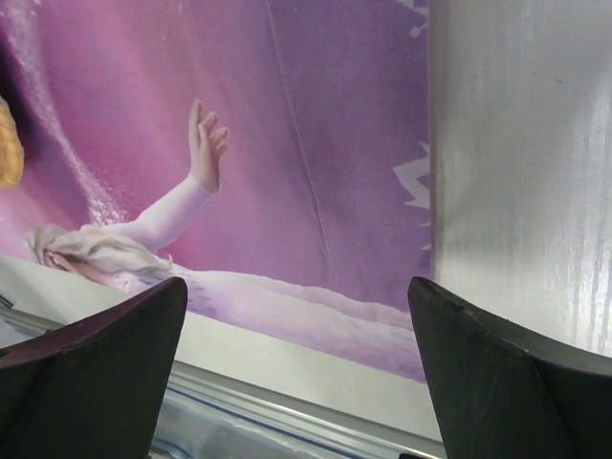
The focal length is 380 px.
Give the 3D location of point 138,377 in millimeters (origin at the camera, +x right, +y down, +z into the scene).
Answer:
(-47, 41, 105)

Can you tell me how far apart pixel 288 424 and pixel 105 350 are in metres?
0.36

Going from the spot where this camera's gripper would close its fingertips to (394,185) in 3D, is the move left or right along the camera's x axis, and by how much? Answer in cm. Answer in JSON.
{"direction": "right", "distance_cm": 3.6}

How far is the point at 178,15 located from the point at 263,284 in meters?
0.14

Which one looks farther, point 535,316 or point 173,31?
point 535,316

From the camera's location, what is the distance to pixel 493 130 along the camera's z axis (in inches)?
4.46

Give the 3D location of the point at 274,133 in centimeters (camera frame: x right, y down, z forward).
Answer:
(-1.2, -3.9, 14.7)

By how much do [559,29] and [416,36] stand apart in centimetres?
3.4

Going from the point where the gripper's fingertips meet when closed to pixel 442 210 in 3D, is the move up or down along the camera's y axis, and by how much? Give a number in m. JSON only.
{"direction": "up", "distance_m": 0.028}

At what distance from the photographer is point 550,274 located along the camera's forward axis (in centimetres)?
13.9

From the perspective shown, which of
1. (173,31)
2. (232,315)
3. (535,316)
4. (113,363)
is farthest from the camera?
(232,315)

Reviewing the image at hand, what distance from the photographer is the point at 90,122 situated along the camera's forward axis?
0.622 ft

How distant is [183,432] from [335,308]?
640 mm

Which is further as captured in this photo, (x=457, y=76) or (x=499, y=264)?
(x=499, y=264)

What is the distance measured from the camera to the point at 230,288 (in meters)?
0.24

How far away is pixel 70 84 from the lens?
17.6cm

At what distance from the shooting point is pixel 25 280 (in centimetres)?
47.0

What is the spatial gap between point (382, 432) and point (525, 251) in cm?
23.8

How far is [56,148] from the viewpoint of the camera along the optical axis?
221 mm

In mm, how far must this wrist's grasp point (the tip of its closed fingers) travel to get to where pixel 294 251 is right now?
42

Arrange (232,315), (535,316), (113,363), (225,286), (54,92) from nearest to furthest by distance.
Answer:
(113,363), (535,316), (54,92), (225,286), (232,315)

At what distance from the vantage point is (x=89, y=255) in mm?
305

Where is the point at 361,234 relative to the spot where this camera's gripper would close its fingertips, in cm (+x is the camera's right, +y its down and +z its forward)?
(2.8, -1.9, 1.3)

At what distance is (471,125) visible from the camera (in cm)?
11.5

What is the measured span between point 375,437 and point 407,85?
30.7 cm

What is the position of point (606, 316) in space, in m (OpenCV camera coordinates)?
(0.114, 0.032, 0.141)
